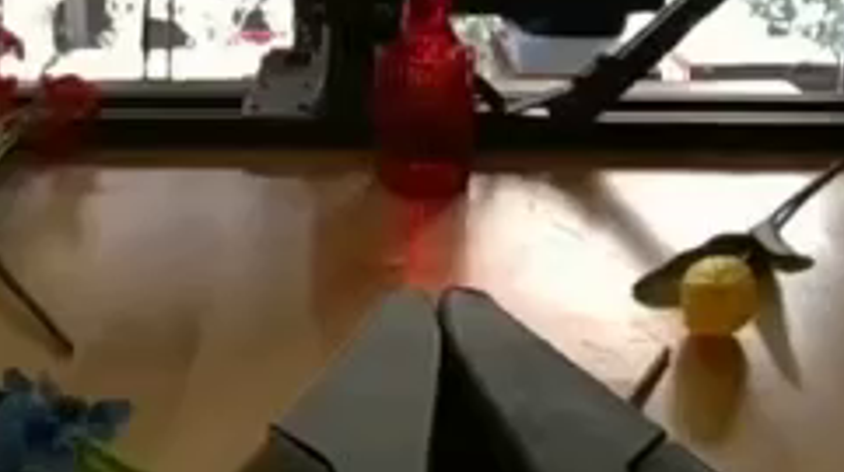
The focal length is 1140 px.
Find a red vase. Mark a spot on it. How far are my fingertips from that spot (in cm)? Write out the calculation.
Where the fingertips would meet: at (441, 338), depth ≈ 11.0 cm
Red vase: at (422, 75), depth ≈ 67.4 cm
Ahead = object depth - fingertip depth = 67.4 - 11.0 = 56.4 cm
Right of the fingertips ≈ 4.1 cm
Down from the fingertips ≈ -5.8 cm
Total distance = sqrt(ahead^2 + right^2 + down^2) = sqrt(56.4^2 + 4.1^2 + (-5.8)^2) = 56.8 cm
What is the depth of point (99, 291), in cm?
55.4
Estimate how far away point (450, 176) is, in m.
0.679
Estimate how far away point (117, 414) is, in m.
0.384
